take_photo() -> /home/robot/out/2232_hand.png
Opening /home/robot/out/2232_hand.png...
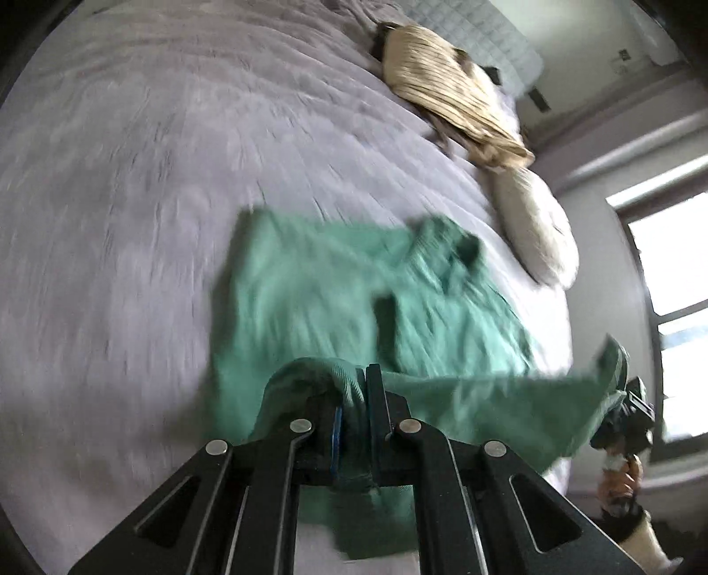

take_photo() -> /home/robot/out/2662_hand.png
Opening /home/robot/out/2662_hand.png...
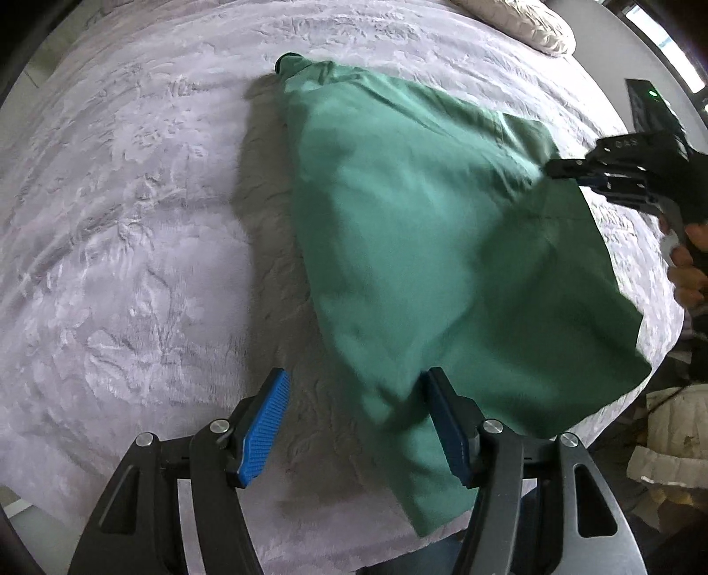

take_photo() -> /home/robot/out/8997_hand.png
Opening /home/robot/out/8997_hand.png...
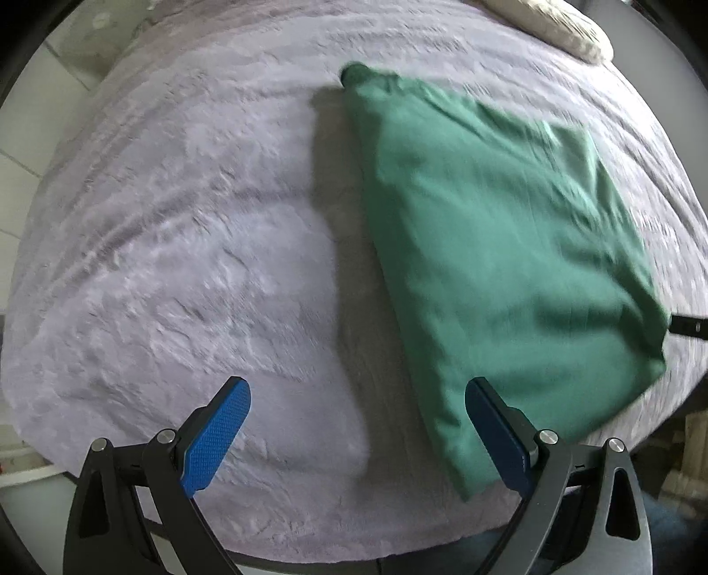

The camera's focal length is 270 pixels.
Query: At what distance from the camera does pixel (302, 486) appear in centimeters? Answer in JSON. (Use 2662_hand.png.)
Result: {"estimate_cm": 15.2}
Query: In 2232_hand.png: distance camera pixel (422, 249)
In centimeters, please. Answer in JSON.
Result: {"estimate_cm": 34.3}
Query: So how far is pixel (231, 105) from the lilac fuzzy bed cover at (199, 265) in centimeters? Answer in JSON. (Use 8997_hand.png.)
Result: {"estimate_cm": 20.7}
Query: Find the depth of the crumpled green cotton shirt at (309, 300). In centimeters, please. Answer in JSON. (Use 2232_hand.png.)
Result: {"estimate_cm": 25.0}
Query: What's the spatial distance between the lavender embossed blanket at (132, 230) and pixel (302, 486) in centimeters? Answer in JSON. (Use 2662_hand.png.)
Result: {"estimate_cm": 23.2}
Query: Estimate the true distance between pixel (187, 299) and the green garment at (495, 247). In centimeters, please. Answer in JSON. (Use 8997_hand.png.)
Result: {"estimate_cm": 22.8}
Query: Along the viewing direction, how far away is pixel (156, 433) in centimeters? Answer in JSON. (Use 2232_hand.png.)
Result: {"estimate_cm": 15.0}
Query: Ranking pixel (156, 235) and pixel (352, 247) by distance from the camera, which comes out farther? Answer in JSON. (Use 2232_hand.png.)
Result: {"estimate": "pixel (352, 247)"}
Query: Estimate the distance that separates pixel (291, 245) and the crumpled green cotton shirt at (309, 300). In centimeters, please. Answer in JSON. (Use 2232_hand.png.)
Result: {"estimate_cm": 5.6}
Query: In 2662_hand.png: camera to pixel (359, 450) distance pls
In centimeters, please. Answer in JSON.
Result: {"estimate_cm": 16.3}
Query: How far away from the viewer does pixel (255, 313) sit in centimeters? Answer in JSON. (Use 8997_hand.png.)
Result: {"estimate_cm": 19.0}
